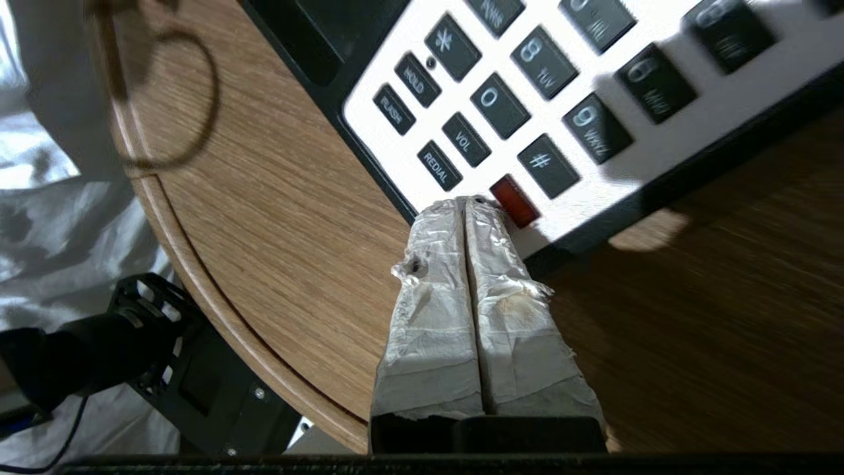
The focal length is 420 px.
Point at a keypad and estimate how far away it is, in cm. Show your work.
Position in the image: (496, 103)
Edge pixels: (481, 84), (517, 128)
Size in pixels = √((517 - 481)² + (128 - 84)²) = 57 px
True size ≈ 1.5 cm
Distance from the camera = focal length · true size / size in pixels = 420 · 1.5 / 57 = 11.1 cm
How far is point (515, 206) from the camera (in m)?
0.124
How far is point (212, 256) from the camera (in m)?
0.246
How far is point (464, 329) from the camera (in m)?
0.090
